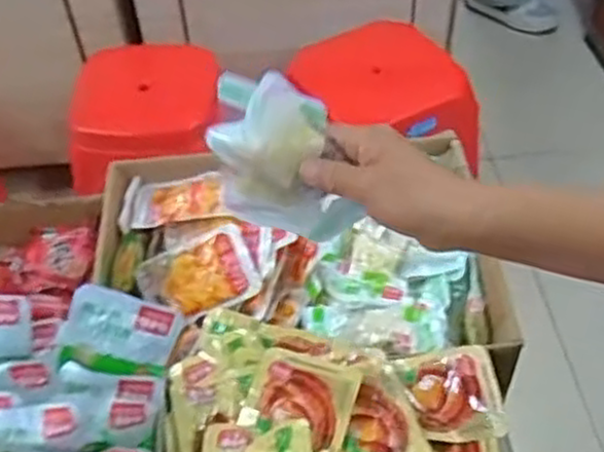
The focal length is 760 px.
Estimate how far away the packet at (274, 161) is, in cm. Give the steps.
Edge pixels: (247, 78), (309, 240)
Real size ≈ 11.7 cm
Apparent size = √((309 - 247)² + (240 - 78)²) = 173 px
Depth = focal length · real size / apparent size = 760 · 11.7 / 173 = 51.4 cm
